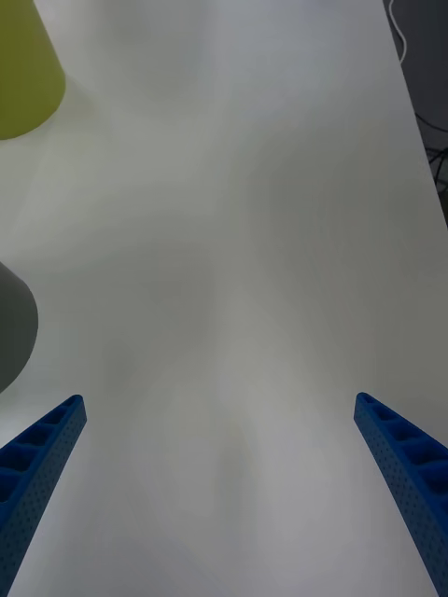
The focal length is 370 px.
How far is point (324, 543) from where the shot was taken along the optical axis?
308 millimetres

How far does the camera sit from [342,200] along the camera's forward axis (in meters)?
0.41

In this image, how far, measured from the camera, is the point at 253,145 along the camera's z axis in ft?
1.45

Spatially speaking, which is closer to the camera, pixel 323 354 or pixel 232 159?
pixel 323 354

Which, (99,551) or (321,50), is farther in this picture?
(321,50)

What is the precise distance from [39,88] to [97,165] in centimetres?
11.9

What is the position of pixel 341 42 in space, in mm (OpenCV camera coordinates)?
(159, -346, 486)

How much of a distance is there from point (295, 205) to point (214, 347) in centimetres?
18.4

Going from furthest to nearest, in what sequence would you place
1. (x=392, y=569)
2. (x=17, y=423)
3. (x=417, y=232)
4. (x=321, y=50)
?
(x=321, y=50) > (x=417, y=232) > (x=17, y=423) > (x=392, y=569)

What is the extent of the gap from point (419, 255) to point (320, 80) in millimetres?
262

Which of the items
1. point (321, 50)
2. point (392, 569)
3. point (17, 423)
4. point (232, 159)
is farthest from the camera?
point (321, 50)

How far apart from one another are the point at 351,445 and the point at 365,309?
132 millimetres

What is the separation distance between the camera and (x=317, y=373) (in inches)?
13.86

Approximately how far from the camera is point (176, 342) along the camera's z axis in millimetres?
370

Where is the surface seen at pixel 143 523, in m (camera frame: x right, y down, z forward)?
(-0.070, 0.197, 0.321)

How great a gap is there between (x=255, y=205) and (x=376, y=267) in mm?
147

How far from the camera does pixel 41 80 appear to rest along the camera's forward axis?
44.5cm

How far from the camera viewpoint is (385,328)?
14.27 inches

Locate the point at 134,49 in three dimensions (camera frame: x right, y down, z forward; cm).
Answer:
(-12.3, -35.1, 50.9)

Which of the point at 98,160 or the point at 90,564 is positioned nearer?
the point at 90,564

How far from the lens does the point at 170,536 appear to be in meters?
0.32

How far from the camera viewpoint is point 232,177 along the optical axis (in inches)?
16.87

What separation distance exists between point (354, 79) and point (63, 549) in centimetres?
60.7
